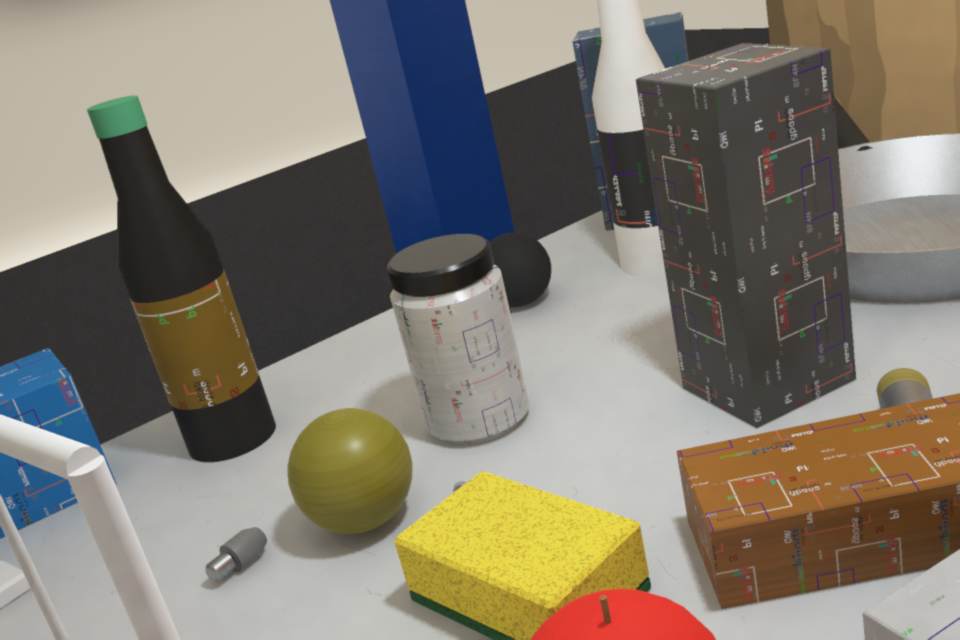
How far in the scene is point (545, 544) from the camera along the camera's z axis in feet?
1.470

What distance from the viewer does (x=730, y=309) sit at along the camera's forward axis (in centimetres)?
54.5

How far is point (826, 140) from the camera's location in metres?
0.529

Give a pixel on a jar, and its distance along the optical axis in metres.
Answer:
(458, 338), 0.582 metres

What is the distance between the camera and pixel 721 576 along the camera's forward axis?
43.4 centimetres

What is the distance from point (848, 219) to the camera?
0.798m

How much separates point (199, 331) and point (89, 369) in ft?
9.442

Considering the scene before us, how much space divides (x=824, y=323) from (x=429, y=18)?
2160 mm

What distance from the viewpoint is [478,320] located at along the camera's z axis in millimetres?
582

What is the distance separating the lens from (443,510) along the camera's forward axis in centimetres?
49.0

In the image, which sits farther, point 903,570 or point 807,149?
point 807,149

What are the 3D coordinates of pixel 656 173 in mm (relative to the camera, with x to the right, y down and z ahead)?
(97, -80, 561)

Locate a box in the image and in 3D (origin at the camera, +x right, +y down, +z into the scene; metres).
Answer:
[752,225], at (0.139, -0.048, 0.523)

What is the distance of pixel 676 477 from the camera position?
0.538 m

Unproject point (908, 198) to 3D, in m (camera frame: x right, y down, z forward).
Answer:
(0.339, -0.096, 0.811)

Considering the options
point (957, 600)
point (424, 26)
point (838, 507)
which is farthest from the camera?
point (424, 26)

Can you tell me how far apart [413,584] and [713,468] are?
0.491ft

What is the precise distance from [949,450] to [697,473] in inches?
4.19
